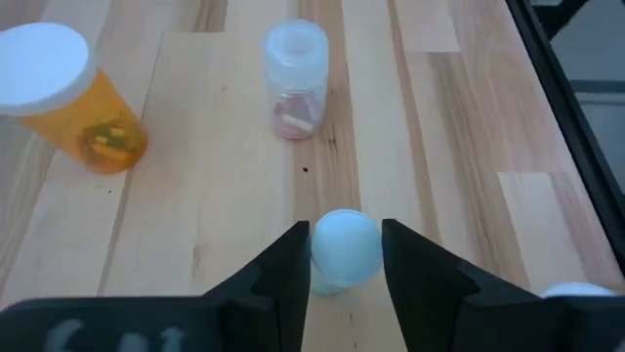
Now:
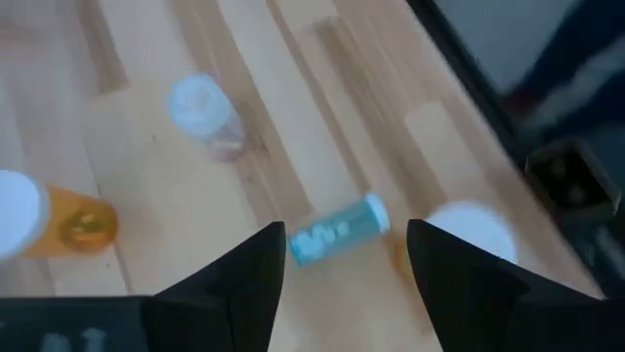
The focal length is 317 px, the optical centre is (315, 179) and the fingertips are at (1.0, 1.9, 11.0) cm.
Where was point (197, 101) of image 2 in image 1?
[299, 47]
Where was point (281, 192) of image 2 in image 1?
[334, 196]
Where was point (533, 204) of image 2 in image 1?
out of view
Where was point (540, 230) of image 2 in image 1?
out of view
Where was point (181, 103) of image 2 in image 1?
[279, 42]
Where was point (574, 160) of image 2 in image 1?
out of view
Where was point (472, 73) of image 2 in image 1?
[600, 172]
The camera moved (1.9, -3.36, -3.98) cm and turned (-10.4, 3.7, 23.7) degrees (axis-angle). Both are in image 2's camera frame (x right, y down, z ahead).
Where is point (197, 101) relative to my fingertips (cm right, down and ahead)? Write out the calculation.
Match in image 1: (299, 47)
Lens distortion: small
With the camera's turn undone = (299, 47) rotated by (10.4, -3.7, -23.7) degrees = (206, -2)
Parallax in y = -2 − 101 = -103 px
Pixels from centre = -2 − 179 = -181 px
Depth = (focal length × move down − pixels from centre × move ahead) / parallax = (317 × (-3.36) − (-181) × (-3.98)) / (-103) = (-1065.12 − 720.38) / (-103) = -1785.5 / (-103) = 17.3 cm
Right of the camera = (x − centre x) × depth / focal length = (197 − 315) × 17.3 / 317 = -6.4 cm
Down from the camera = (y − centre y) × depth / focal length = (101 − 179) × 17.3 / 317 = -4.3 cm
From the fingertips = (right, down, depth) − fingertips = (-6.4, -4.3, 17.3) − (1.0, 1.9, 11.0) = (-7.4, -6.2, 6.3) cm
Between the fingers? no
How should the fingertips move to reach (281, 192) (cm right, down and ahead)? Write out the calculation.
Match in image 1: (334, 196)
Lens distortion: small
With the camera's turn undone = (334, 196) rotated by (10.4, -3.7, -23.7) degrees = (308, 135)
Parallax in y = 135 − 192 = -57 px
Pixels from centre = 135 − 179 = -44 px
Depth = (focal length × move down − pixels from centre × move ahead) / parallax = (317 × (-3.36) − (-44) × (-3.98)) / (-57) = (-1065.12 − 175.12) / (-57) = -1240.24 / (-57) = 21.8 cm
Right of the camera = (x − centre x) × depth / focal length = (281 − 315) × 21.8 / 317 = -2.3 cm
Down from the camera = (y − centre y) × depth / focal length = (192 − 179) × 21.8 / 317 = 0.9 cm
From the fingertips = (right, down, depth) − fingertips = (-2.3, 0.9, 21.8) − (1.0, 1.9, 11.0) = (-3.3, -1.0, 10.8) cm
Between the fingers? no
